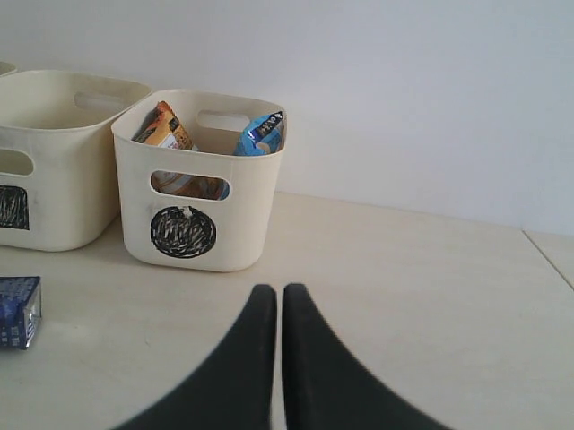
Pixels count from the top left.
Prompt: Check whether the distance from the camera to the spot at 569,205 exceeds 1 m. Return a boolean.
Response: False

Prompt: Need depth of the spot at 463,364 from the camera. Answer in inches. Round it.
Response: It's 16 in away.

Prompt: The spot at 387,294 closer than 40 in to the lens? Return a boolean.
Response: True

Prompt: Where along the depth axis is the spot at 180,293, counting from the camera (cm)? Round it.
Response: Somewhere near 45 cm.

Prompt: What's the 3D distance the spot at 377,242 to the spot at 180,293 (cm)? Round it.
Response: About 28 cm apart.

